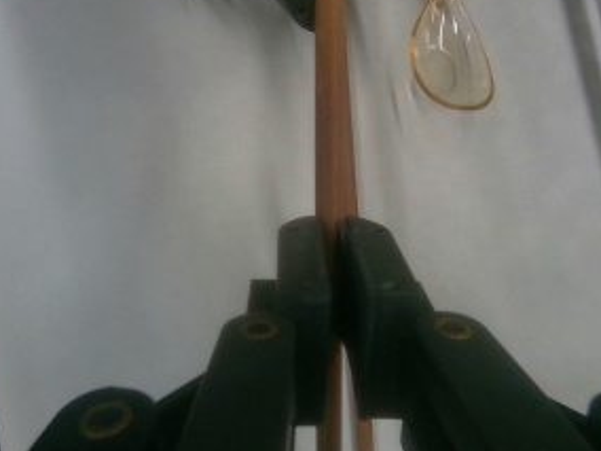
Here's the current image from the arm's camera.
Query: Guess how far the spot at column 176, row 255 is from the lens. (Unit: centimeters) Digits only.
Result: 15.2
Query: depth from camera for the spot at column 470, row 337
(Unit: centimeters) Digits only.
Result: 6.7
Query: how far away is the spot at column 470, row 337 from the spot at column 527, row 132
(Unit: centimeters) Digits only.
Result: 11.6
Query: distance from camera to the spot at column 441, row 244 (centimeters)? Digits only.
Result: 15.7
